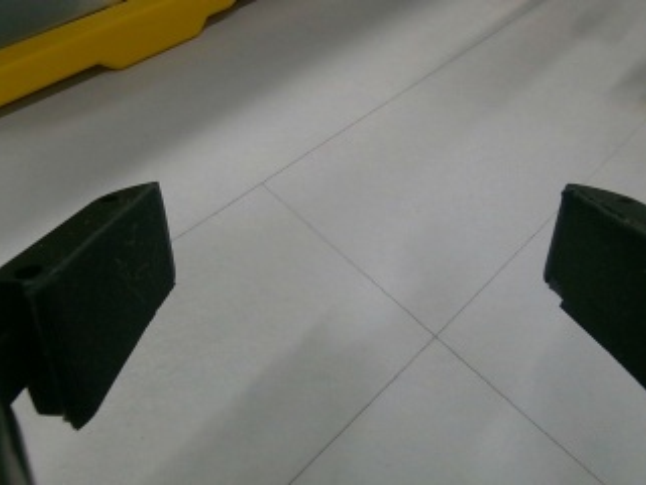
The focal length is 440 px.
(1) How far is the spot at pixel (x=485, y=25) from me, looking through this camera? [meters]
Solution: 0.249 m
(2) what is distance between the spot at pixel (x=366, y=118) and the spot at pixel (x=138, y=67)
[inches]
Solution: 4.9 in
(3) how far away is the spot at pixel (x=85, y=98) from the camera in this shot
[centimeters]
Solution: 21.7 cm
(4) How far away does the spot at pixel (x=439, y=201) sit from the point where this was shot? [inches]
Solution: 6.9 in
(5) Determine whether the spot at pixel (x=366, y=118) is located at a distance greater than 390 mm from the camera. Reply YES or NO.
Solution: NO
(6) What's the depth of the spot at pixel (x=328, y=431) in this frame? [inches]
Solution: 4.9 in
